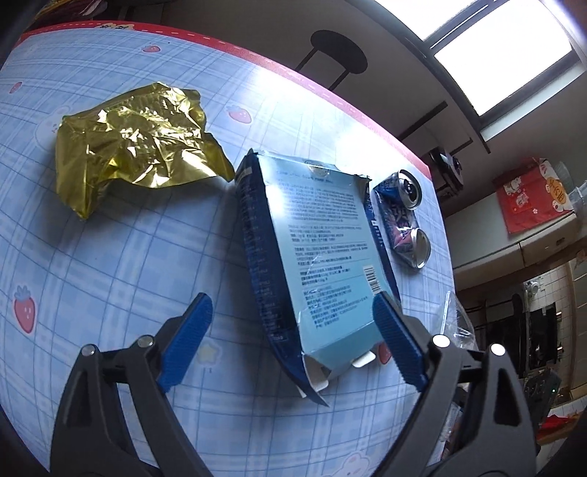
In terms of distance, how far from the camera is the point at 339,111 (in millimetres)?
308

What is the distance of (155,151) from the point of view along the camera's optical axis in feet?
0.385

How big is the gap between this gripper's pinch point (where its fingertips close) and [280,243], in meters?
0.031

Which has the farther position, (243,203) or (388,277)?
(388,277)

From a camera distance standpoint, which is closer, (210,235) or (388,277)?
(210,235)

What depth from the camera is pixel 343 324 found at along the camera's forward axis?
0.135 m

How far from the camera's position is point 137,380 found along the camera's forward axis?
0.046 m

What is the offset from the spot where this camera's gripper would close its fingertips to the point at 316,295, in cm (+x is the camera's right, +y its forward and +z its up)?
(1.4, 0.4, -0.2)

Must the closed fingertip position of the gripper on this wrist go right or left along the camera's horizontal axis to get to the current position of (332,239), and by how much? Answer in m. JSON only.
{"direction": "right", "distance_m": 0.029}

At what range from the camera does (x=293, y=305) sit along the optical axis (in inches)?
4.76

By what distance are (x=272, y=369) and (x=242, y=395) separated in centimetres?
2.7

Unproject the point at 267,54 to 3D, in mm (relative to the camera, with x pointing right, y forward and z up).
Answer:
(-122, 792, 839)

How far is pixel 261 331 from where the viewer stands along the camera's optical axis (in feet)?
0.452

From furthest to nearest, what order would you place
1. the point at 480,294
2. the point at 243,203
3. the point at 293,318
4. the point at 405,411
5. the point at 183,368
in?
the point at 480,294, the point at 405,411, the point at 243,203, the point at 293,318, the point at 183,368

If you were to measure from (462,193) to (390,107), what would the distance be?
37.82 inches

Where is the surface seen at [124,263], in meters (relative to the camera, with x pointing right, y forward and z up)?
(-0.103, 0.108, -0.017)

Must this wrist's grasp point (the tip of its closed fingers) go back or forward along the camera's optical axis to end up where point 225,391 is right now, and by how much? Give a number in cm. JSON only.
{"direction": "back", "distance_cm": 2.1}

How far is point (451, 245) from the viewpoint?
1365 millimetres

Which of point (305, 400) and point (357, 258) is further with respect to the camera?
point (357, 258)

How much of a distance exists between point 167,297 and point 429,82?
1.277m

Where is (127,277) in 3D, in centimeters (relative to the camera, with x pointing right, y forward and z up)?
(-10.0, 10.6, -2.5)

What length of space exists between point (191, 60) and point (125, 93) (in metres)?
0.127

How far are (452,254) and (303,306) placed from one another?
1.668 m

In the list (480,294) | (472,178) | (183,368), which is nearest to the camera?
(183,368)

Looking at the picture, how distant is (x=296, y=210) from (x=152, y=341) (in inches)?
4.59

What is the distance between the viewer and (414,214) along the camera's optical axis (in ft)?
0.998

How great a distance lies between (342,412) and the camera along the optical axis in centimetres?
13.8
